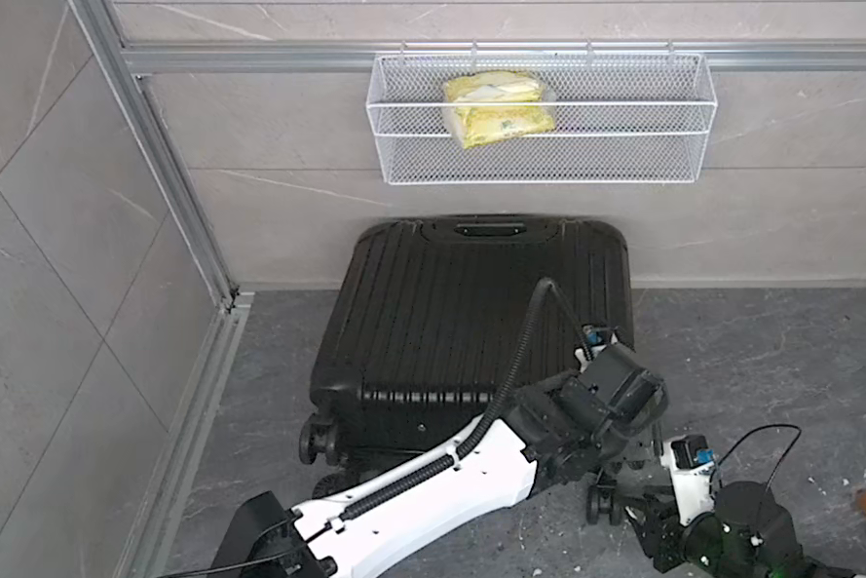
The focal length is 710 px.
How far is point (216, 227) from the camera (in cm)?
117.0
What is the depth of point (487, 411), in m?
0.554
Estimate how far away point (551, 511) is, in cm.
97.1
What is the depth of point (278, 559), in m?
0.517
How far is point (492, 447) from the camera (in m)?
0.548
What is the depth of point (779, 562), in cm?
67.1
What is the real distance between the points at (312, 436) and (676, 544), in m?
0.431
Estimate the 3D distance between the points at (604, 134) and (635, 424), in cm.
42.5
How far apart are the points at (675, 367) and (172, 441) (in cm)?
79.4
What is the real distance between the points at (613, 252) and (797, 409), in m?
0.377
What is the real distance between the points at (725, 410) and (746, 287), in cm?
27.1
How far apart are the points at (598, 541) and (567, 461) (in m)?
0.408
